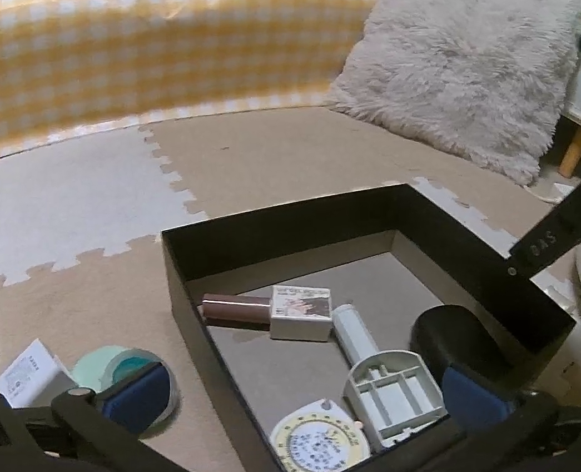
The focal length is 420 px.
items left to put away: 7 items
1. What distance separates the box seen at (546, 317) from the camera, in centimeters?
Along the camera's viewing axis, the box seen at (546, 317) is 22.4 cm out.
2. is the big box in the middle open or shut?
open
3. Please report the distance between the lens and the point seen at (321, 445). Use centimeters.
From where the picture was taken, the point seen at (321, 445) is about 18.8 cm away.
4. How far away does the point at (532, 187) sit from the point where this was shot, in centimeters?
The distance between the lens and the point at (532, 187) is 54.7 cm.
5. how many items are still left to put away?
7 items
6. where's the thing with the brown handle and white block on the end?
inside the black box
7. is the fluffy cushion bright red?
no, it's a pale greyish white.
